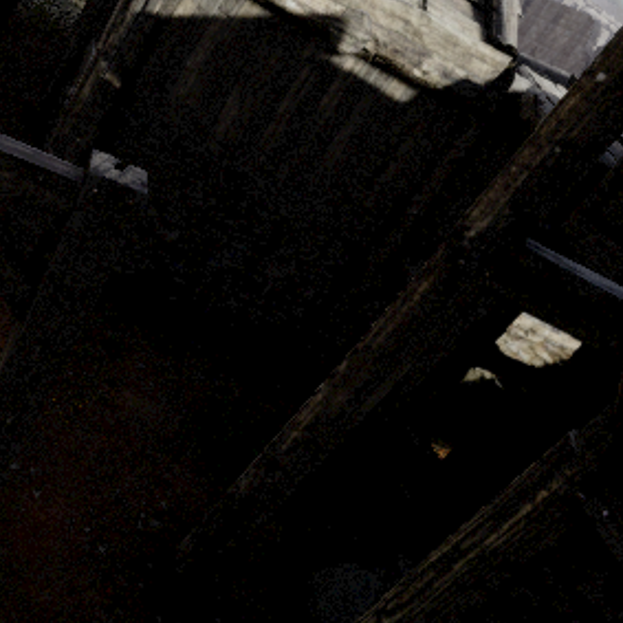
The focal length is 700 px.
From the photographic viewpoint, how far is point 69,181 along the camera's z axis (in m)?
3.01

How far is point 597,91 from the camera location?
189 inches

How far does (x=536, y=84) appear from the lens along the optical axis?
10.3m

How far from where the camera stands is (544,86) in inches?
407

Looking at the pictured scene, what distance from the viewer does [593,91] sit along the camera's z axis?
4.82 metres

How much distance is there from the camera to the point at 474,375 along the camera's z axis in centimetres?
1321

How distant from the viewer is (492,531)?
12.1ft

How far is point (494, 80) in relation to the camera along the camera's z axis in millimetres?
10681

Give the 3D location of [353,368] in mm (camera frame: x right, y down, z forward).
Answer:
(285, 451, 5819)

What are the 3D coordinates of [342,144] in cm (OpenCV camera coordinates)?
(36, -244, 1056)

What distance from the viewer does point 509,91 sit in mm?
10109
